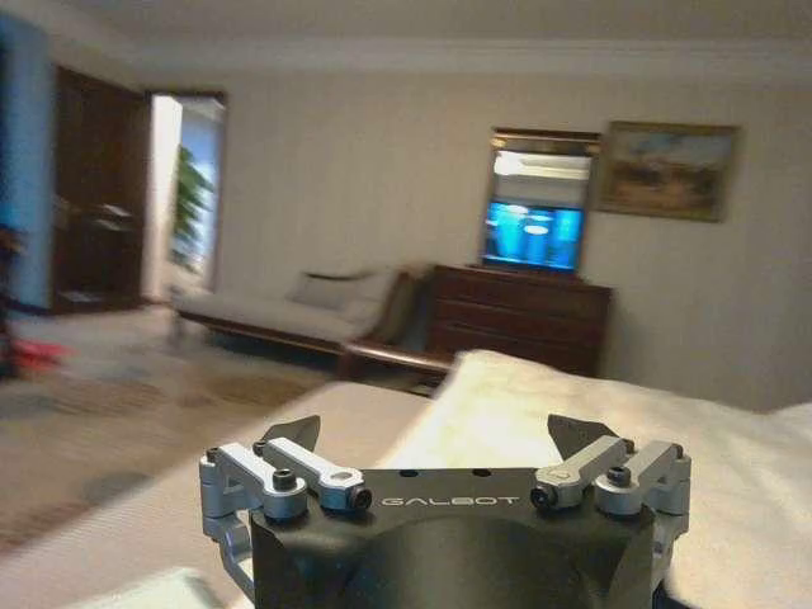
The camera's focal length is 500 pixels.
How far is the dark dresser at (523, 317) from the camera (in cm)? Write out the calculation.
Physical span ≈ 108.7 cm
Edge pixels: (433, 304), (606, 330)
Span in pixels = √((606 − 433)² + (330 − 304)²) = 175 px
Distance = focal length × physical span ÷ span in pixels = 500 × 108.7 ÷ 175 = 310.6 cm
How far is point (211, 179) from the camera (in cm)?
441.7
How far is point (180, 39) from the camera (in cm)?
417.6
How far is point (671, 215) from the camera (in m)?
3.27
